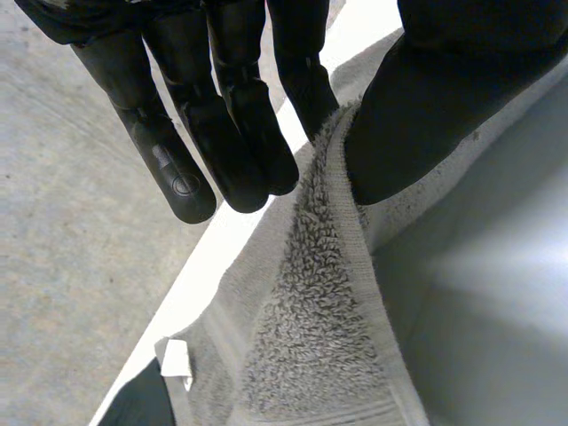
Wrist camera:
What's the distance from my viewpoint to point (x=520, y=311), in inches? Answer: I'd say 6.5 inches.
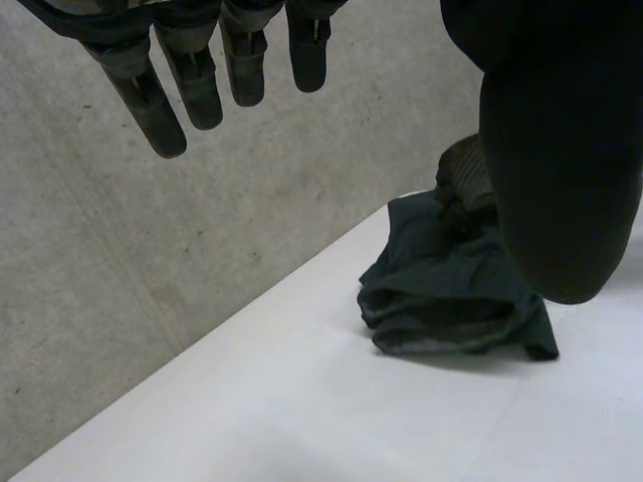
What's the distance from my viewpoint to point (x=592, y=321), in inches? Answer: I'd say 13.9 inches.
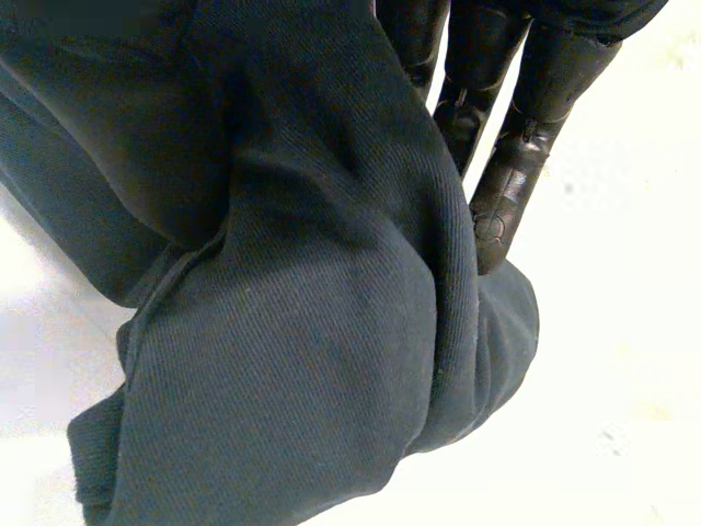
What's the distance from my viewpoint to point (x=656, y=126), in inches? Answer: I'd say 19.0 inches.
